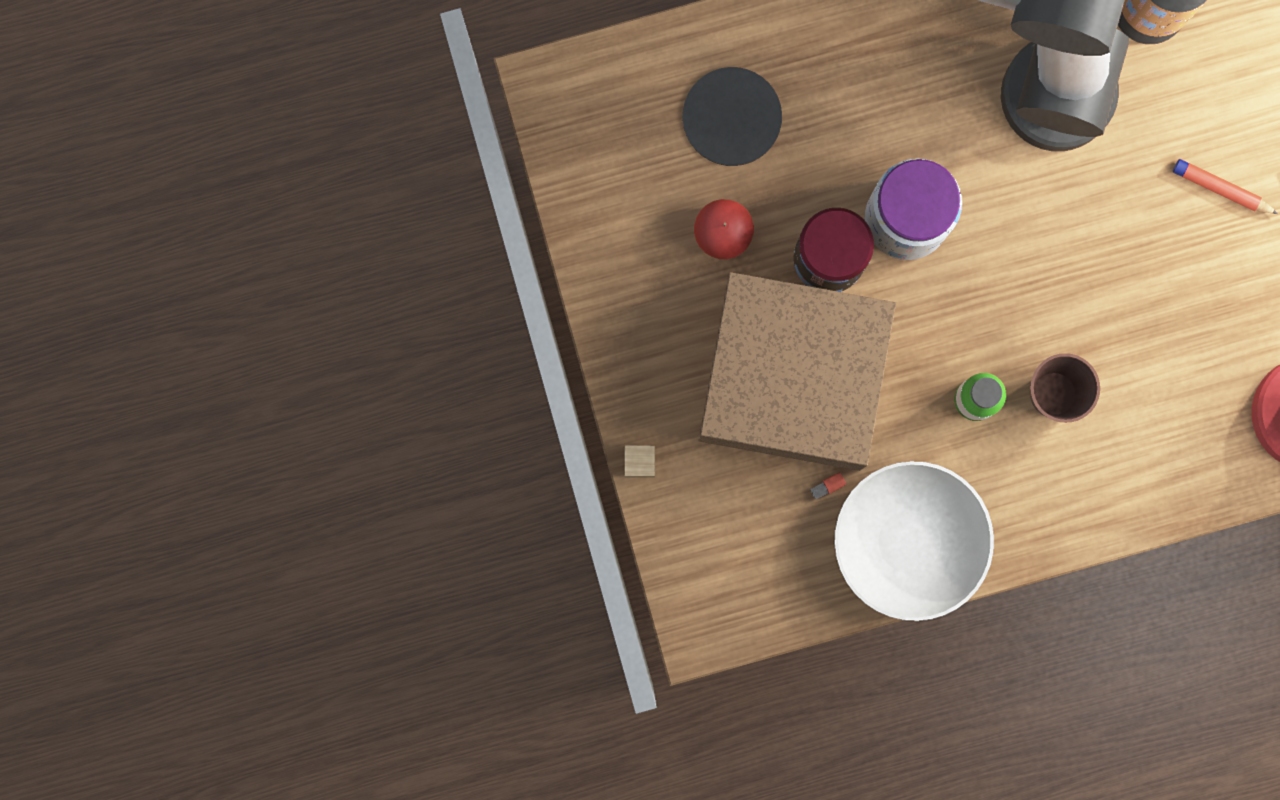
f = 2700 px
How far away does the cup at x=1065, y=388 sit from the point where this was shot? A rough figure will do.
roughly 276 cm

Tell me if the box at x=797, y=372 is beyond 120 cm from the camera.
yep

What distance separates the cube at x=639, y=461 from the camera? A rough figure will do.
roughly 273 cm

